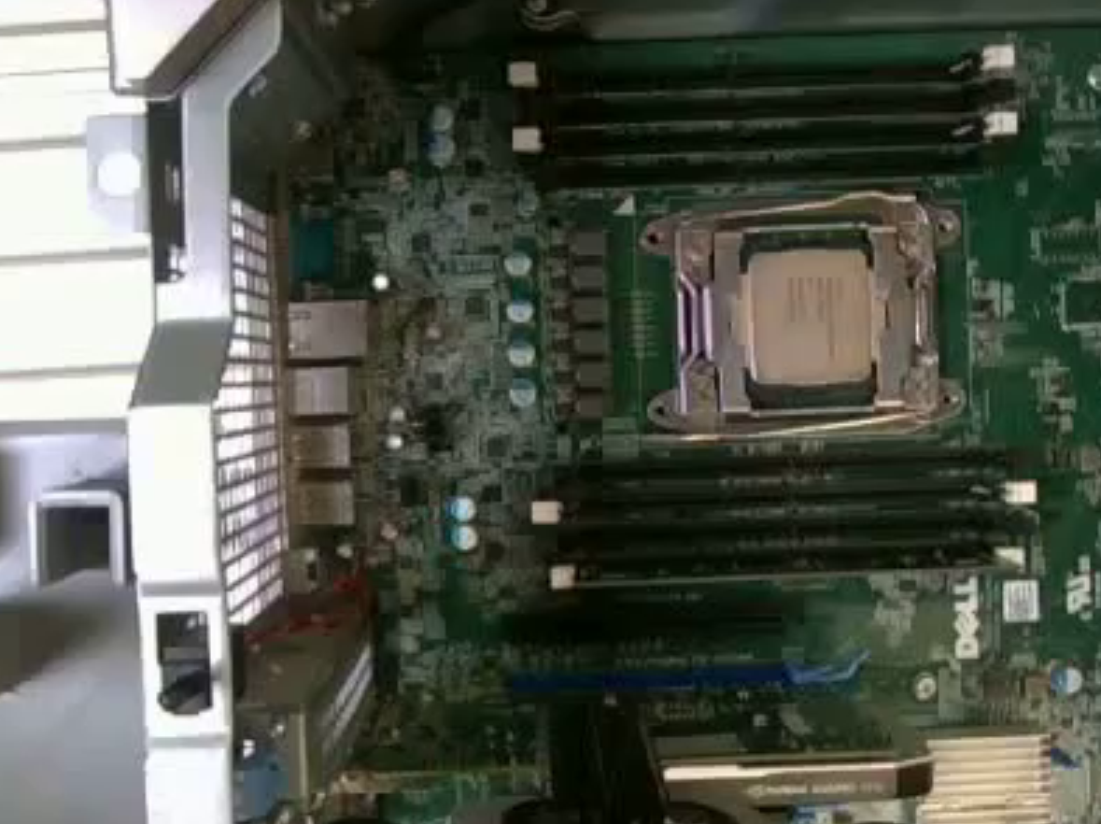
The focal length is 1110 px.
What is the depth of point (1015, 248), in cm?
35.2
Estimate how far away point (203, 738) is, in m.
0.210
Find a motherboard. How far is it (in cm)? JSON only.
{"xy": [777, 390], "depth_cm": 35.1}
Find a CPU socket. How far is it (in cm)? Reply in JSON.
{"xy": [808, 298], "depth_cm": 34.8}
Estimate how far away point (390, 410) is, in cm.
34.9
